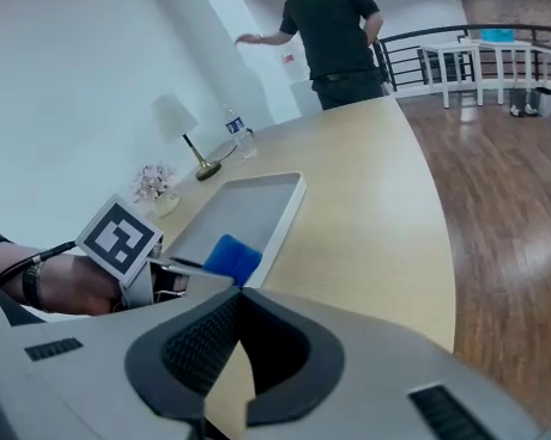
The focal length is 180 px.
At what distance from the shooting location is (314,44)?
65.6 cm

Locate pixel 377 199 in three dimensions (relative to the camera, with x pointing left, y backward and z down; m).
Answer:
(-0.177, -0.296, -0.033)

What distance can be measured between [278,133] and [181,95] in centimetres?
67.5

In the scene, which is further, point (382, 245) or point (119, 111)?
point (119, 111)

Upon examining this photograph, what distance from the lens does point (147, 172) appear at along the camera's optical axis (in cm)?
51.0

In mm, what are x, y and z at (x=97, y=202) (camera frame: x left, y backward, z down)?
(745, -541, -55)

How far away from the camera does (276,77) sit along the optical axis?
126.6cm

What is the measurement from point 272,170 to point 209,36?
118.7cm

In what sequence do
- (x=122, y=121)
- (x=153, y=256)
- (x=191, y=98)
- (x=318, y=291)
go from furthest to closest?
(x=191, y=98)
(x=122, y=121)
(x=318, y=291)
(x=153, y=256)

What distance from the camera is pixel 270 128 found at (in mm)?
892

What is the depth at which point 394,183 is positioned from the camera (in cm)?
30.2

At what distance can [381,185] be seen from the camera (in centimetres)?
31.1

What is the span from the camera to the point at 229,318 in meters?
0.094

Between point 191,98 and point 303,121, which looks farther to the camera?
point 191,98

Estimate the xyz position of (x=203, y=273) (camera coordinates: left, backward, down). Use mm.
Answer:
(85, -202, 66)

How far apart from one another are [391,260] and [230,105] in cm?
138.2

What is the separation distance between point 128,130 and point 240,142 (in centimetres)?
57.0

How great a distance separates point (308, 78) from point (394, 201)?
5.938 feet

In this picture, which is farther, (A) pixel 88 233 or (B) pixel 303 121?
(B) pixel 303 121

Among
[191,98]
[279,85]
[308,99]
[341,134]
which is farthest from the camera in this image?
[308,99]

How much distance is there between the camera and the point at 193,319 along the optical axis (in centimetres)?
7.0

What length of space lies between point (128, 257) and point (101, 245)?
29 millimetres

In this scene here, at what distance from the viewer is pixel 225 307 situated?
91 mm
